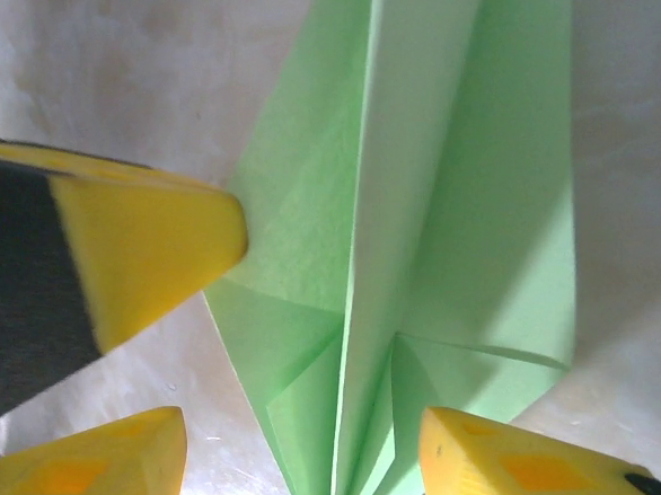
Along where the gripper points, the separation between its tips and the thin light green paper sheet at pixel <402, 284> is 4 cm.
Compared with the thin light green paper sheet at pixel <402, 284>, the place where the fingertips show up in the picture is lower.
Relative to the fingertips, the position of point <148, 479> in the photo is lower.
